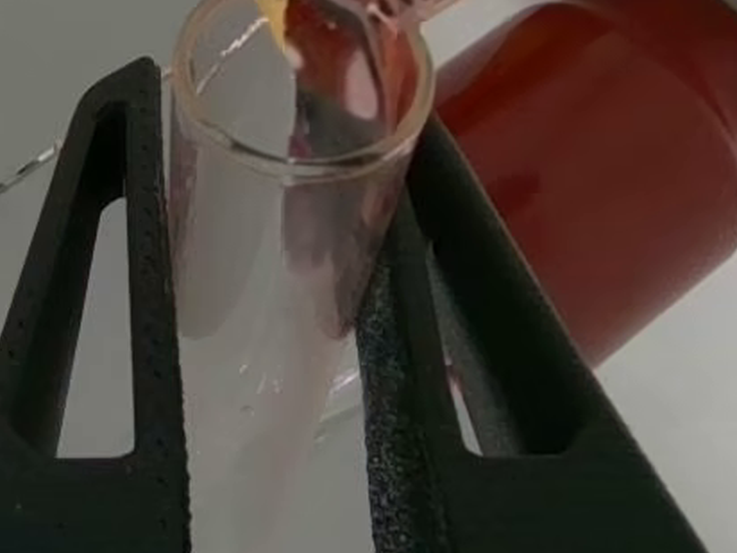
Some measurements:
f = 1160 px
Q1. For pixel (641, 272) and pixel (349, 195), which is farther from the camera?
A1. pixel (641, 272)

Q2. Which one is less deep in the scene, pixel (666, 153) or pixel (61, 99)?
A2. pixel (666, 153)

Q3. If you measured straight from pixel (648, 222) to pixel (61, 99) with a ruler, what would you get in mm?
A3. 247

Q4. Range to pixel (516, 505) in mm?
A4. 82

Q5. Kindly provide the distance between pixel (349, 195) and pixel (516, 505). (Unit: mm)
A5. 32

